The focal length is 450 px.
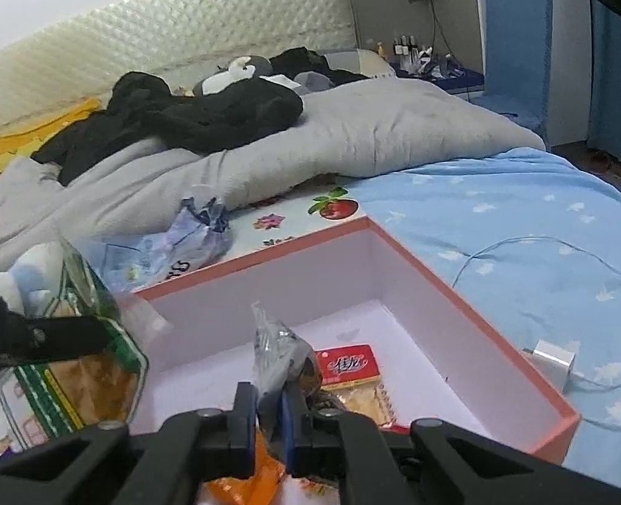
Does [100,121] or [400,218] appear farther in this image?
[100,121]

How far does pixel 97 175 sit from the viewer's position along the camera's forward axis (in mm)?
882

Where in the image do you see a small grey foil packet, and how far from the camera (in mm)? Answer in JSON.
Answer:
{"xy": [278, 349], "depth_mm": 142}

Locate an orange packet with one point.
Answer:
[251, 486]

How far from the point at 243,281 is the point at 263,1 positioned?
68.64 inches

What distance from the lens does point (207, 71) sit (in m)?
1.886

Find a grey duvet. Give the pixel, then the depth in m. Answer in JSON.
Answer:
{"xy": [318, 151], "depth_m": 0.842}

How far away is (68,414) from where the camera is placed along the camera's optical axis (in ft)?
0.589

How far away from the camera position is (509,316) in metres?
0.505

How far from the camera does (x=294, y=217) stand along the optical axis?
0.791 m

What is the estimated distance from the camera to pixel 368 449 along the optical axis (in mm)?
79

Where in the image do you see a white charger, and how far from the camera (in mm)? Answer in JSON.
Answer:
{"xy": [556, 361], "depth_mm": 395}

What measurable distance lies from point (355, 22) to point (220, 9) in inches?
24.70

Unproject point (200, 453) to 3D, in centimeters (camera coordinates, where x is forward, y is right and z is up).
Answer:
(8.2, -2.1, -4.0)

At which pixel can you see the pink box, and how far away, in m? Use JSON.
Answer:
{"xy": [431, 315], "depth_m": 0.433}

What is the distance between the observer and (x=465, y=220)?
2.291 feet

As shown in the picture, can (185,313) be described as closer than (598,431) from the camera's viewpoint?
No

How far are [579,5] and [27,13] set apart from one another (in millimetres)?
2643

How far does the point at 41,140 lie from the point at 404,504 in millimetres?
1922

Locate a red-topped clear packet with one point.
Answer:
[348,377]

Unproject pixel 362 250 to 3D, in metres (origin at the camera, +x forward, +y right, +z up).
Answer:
(0.536, 0.062, 0.003)

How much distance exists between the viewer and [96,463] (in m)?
0.066

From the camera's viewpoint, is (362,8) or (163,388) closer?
(163,388)
